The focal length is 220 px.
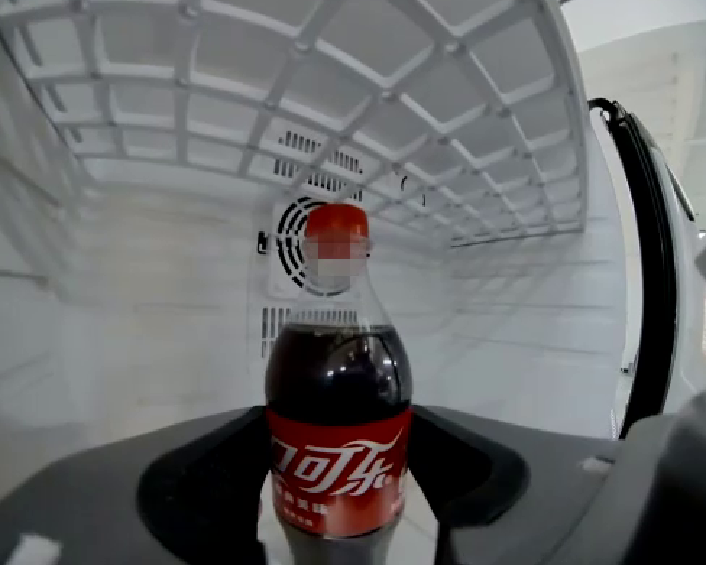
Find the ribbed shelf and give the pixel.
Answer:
(307, 61)

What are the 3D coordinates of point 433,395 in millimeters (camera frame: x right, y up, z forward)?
(105, -143, 252)

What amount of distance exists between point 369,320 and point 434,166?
0.274m

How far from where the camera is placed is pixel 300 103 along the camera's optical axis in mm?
160

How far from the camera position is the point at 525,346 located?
188 mm

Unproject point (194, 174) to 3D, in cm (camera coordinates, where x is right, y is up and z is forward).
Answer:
(-10.4, 7.5, 11.8)

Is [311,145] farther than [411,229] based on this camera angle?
No

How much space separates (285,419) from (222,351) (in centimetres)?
9.0

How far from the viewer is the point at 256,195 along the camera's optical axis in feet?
0.467

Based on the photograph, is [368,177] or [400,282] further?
[400,282]

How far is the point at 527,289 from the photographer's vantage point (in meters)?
0.194

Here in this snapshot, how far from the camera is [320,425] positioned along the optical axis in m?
0.056

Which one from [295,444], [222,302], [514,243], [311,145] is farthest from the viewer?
[514,243]

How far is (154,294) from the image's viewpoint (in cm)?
10.0

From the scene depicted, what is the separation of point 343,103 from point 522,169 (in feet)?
0.654

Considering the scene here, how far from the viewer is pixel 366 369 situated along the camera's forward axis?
0.063 meters

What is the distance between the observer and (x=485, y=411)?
20.7 centimetres

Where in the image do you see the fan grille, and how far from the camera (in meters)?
[295,243], 0.150 meters

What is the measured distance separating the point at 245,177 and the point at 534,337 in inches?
11.12
